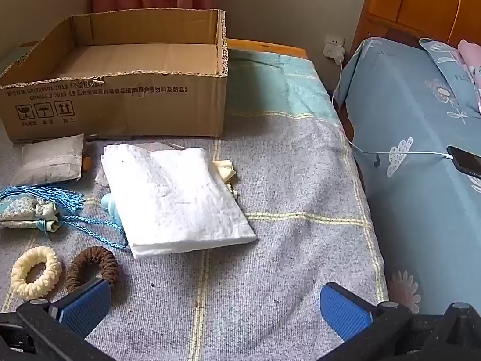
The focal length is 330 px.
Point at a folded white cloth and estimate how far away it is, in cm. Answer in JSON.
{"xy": [175, 196], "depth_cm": 24.9}
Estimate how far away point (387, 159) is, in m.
0.81
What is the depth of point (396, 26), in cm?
95.1
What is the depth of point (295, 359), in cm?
20.8
